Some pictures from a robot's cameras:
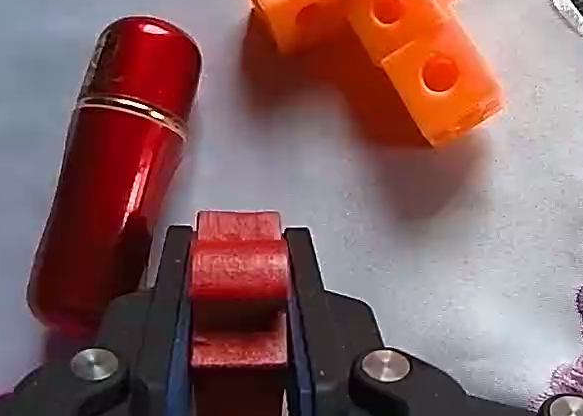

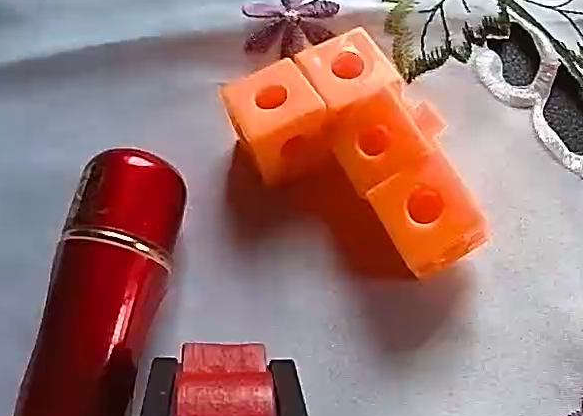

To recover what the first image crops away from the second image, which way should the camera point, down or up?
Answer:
up
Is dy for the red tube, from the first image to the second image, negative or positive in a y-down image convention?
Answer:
positive
